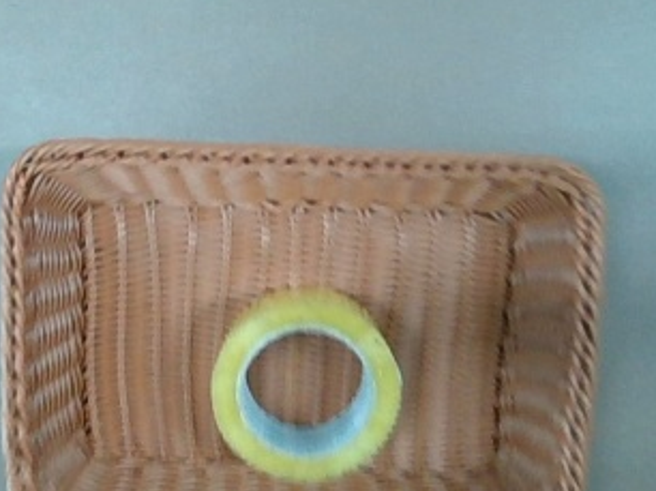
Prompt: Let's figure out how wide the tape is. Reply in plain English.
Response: The width across the tape works out to 113 millimeters.

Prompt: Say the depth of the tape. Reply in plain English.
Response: From the look of it, the tape is 511 millimeters from the camera.

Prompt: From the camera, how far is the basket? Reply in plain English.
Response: The range from the camera to the basket is 539 millimeters.

